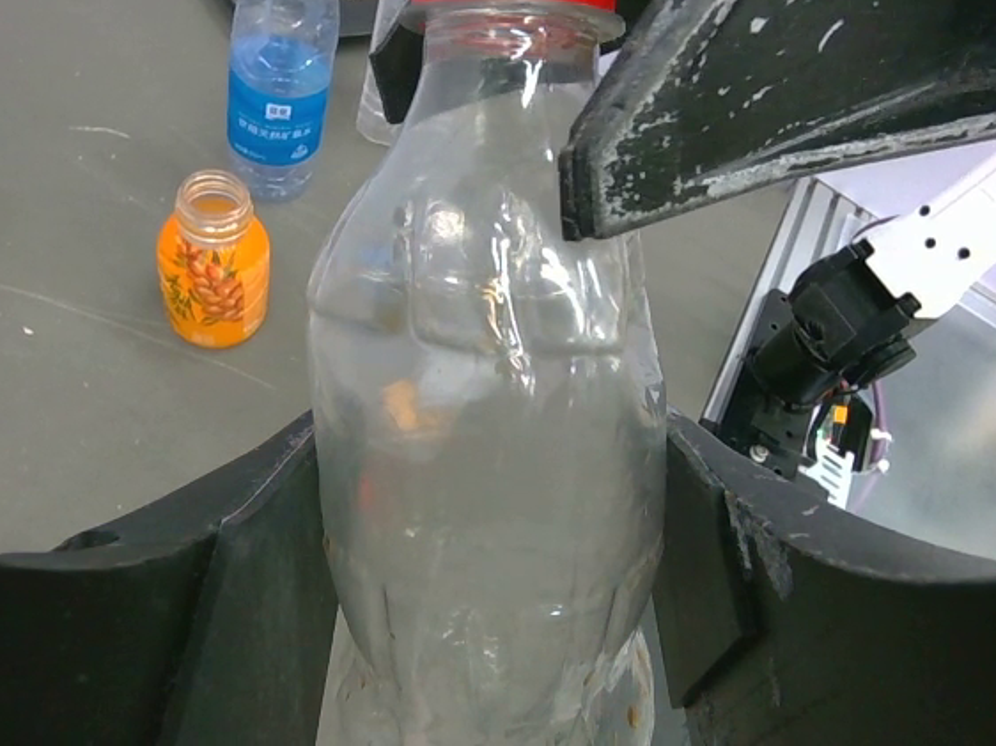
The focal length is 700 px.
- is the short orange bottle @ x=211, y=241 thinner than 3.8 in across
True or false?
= True.
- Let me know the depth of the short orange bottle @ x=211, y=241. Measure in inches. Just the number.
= 14.9
